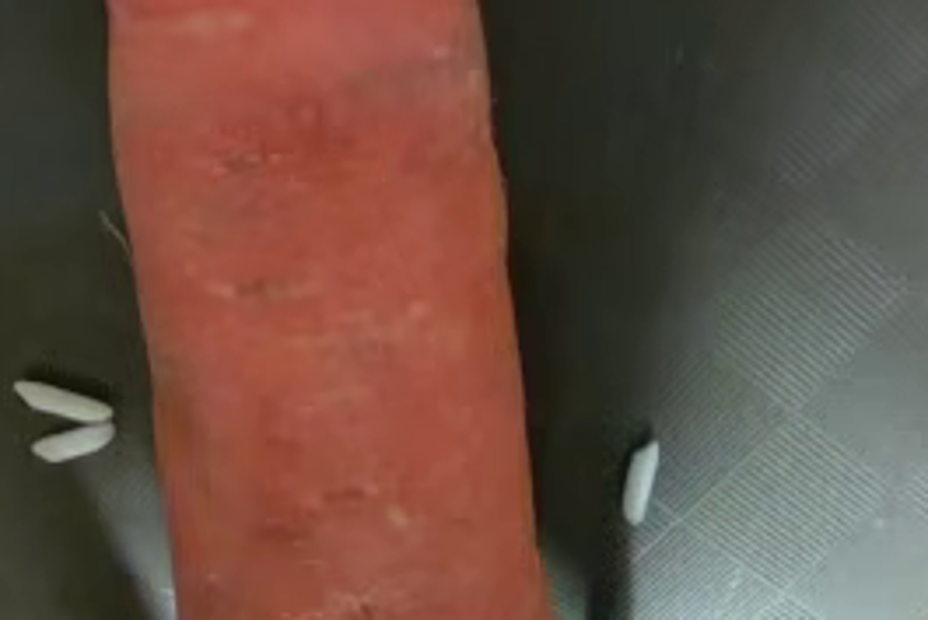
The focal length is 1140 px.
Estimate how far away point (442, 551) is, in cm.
6.7
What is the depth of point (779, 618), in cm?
9.6
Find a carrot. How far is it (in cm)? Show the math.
Position in the image: (313, 299)
Endpoints: (153, 389), (517, 340)
Size in the image = √((517 - 153)² + (389 - 340)²) = 367 px
Physical size ≈ 2.2 cm
Distance = focal length × physical size / size in the image = 1140 × 2.2 / 367 = 6.8 cm
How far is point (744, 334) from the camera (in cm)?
8.4
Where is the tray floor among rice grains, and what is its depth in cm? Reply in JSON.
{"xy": [68, 418], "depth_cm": 8.4}
